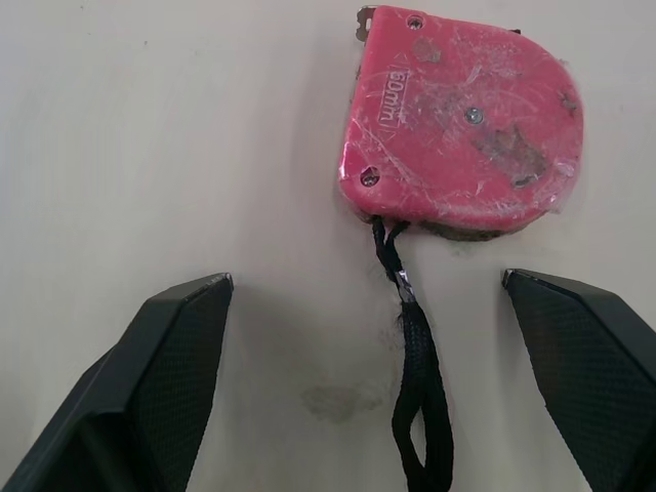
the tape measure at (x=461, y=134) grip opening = 5.8 cm
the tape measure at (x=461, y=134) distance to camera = 9.9 cm
